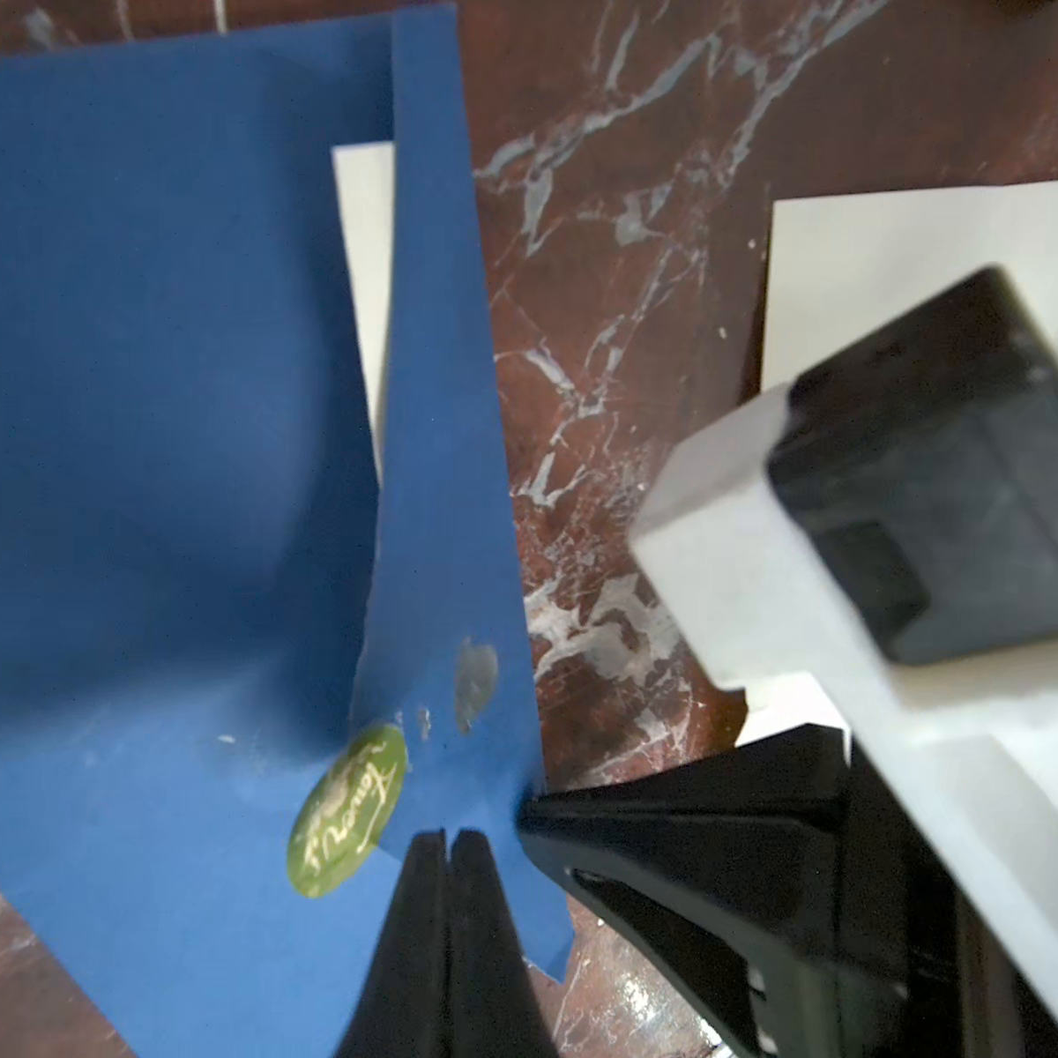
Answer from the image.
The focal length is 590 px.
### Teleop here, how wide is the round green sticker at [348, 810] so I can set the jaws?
1.6 centimeters.

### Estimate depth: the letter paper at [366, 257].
9.8 centimeters.

